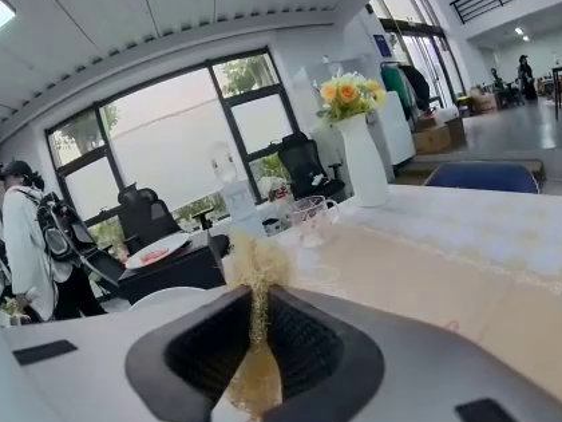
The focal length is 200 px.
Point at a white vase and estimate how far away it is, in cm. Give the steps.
Position in the image: (364, 162)
Opposite edges: (346, 165), (379, 157)
Apparent size = sqrt((379 - 346)**2 + (165 - 157)**2) = 34 px
Actual size ~ 8.5 cm
Distance from the camera = focal length * actual size / apparent size = 200 * 8.5 / 34 = 50.0 cm
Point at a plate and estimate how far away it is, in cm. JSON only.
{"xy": [162, 248], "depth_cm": 40.2}
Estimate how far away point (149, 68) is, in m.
2.176
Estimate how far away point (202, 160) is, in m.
2.669
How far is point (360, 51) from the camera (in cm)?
281.5
